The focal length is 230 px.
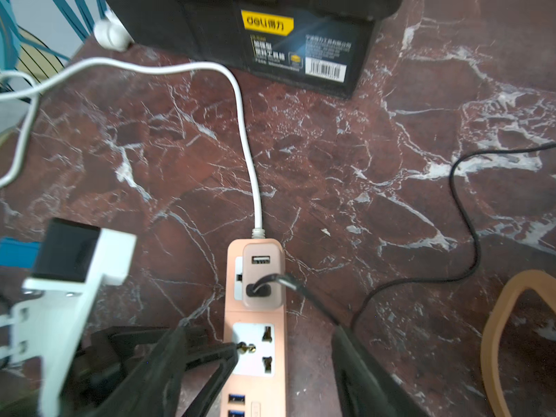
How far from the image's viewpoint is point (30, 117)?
0.315 m

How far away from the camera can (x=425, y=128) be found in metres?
0.257

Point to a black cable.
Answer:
(468,216)

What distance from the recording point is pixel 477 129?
0.251 m

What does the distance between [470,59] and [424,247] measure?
0.208 m

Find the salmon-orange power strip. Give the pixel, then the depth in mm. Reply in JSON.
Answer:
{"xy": [255, 382], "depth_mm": 176}

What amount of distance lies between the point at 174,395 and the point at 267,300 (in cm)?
7.4

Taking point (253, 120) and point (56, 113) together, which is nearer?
point (253, 120)

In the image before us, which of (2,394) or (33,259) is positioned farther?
(2,394)

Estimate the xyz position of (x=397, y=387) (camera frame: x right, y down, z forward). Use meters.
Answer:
(0.033, 0.047, 0.069)

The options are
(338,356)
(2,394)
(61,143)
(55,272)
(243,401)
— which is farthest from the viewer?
(61,143)

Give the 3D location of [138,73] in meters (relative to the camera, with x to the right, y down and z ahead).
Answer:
(-0.204, -0.184, 0.323)

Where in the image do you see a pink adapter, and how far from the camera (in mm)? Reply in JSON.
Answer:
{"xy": [260, 272], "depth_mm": 154}

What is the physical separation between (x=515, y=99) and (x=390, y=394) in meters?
0.319

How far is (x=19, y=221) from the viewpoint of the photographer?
10.67 inches

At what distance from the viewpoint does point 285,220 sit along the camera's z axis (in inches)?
9.51

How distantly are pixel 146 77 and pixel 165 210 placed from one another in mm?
198

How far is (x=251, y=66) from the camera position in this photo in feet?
0.916

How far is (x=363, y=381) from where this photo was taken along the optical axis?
0.238 feet

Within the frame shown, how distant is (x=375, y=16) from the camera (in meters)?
0.171
